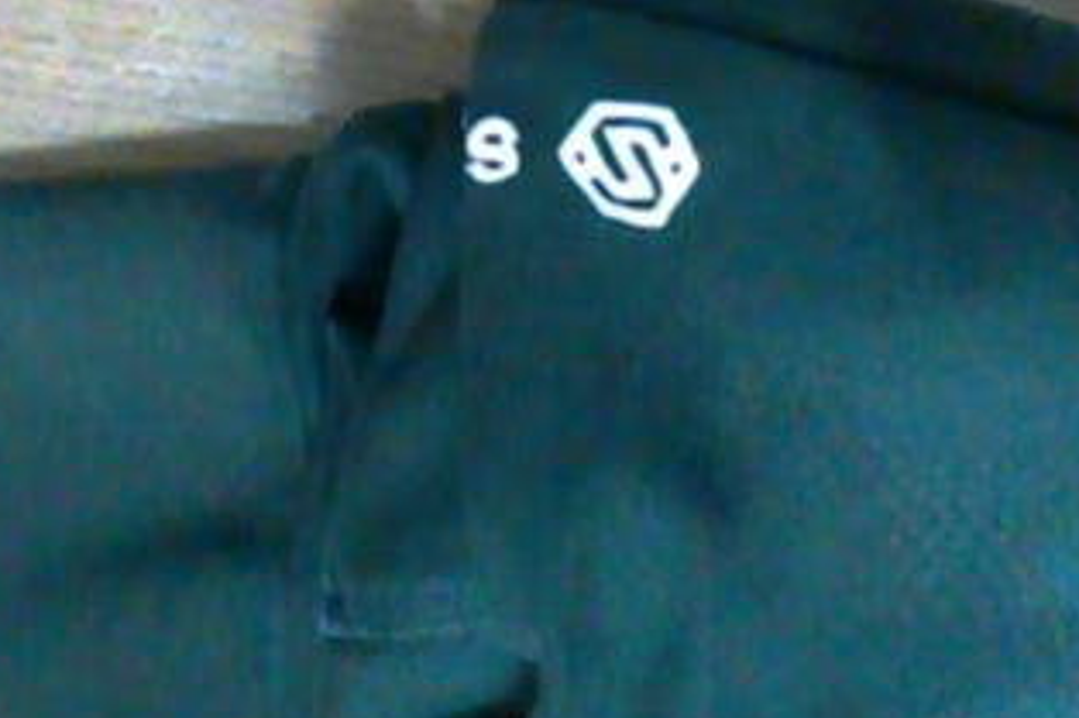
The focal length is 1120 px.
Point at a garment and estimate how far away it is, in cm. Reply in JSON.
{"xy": [640, 472], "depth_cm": 14.3}
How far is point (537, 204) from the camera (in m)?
0.145
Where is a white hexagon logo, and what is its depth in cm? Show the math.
Pixel: (623, 149)
Edge pixels: (581, 121), (683, 197)
Apparent size = √((683 - 581)² + (197 - 121)²) = 127 px
Actual size ≈ 1.6 cm
Distance = focal length × actual size / apparent size = 1120 × 1.6 / 127 = 14.1 cm
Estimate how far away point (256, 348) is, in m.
0.176
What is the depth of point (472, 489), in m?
0.146
